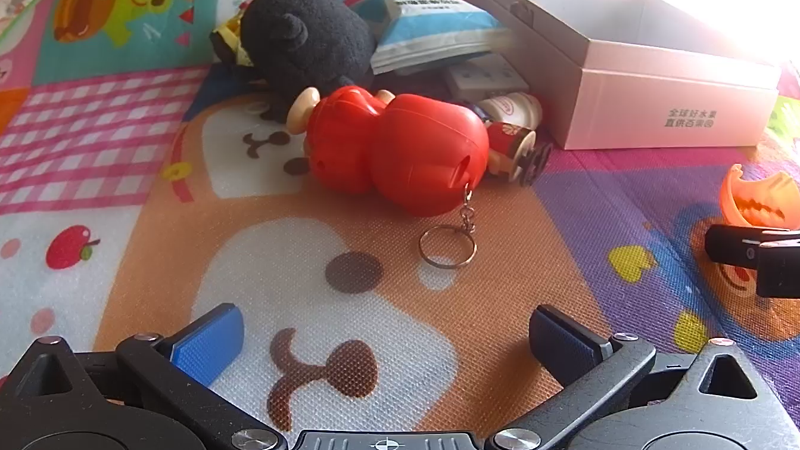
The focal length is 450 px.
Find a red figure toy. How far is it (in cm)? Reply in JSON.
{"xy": [418, 149], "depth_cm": 17.2}
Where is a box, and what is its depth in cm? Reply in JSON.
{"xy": [620, 68], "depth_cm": 20.7}
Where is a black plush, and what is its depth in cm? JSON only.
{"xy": [302, 36], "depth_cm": 22.2}
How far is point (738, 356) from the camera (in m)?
0.073
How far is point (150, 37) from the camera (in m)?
0.341
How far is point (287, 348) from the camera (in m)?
0.144
